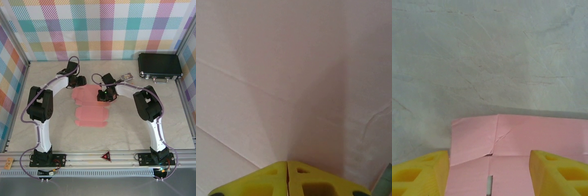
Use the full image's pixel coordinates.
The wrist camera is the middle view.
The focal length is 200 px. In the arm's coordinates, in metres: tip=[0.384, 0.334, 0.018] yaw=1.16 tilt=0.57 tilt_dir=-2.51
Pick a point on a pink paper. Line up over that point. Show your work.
Pink paper: pixel (252, 77)
Spot straight below the gripper: (290, 169)
Gap right in the picture ≈ -0.019 m
Gap up in the picture ≈ 0.044 m
Picture right, in the arm's axes = (cos(yaw), sin(yaw)) = (cos(1.16), sin(1.16)) = (0.399, 0.917)
Picture up, in the arm's axes = (-sin(yaw), cos(yaw)) = (-0.917, 0.399)
Move = gap right · picture right + gap up · picture up = -0.019 · (0.399, 0.917) + 0.044 · (-0.917, 0.399) = (-0.048, 0.000) m
Target = tip + move = (0.384, 0.334) + (-0.048, 0.000) = (0.336, 0.334) m
Length of the move = √((-0.048)² + 0.000²) = 0.048 m
Lined up before the move (within 0.02 m)? 0.048 ≥ 0.02, so no
